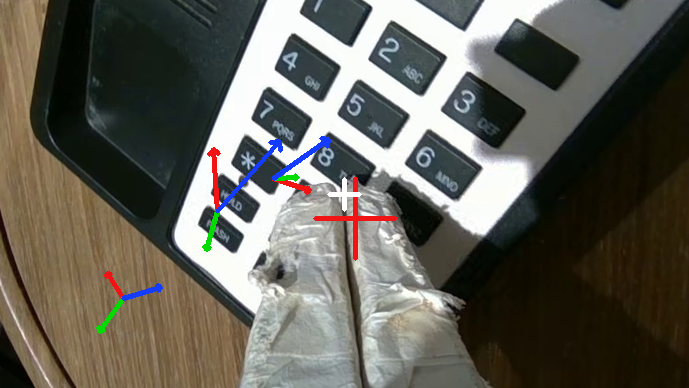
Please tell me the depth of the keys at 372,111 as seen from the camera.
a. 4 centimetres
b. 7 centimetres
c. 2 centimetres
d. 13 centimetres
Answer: d
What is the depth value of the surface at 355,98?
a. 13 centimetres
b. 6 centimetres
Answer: a
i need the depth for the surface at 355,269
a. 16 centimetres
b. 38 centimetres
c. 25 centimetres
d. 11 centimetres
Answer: d
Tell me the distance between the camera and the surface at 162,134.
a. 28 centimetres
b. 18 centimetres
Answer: b
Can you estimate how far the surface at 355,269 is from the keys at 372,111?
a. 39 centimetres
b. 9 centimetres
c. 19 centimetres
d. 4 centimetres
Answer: d
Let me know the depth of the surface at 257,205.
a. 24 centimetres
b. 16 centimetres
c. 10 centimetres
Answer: b
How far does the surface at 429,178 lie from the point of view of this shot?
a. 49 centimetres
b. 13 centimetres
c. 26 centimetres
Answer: b
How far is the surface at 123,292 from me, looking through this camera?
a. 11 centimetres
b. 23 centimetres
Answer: b
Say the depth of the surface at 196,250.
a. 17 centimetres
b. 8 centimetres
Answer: a
